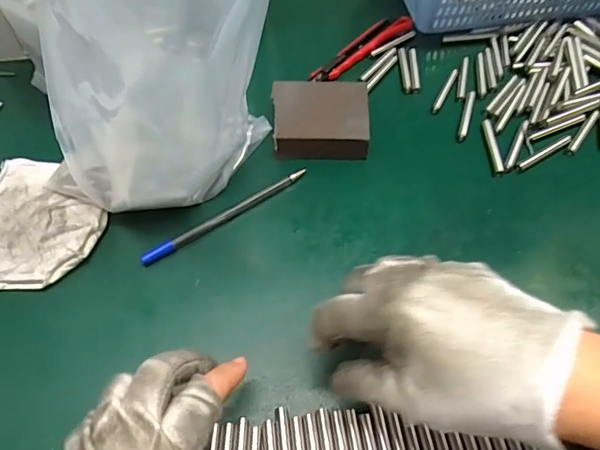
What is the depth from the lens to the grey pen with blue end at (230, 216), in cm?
36.3
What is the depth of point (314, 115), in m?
0.387
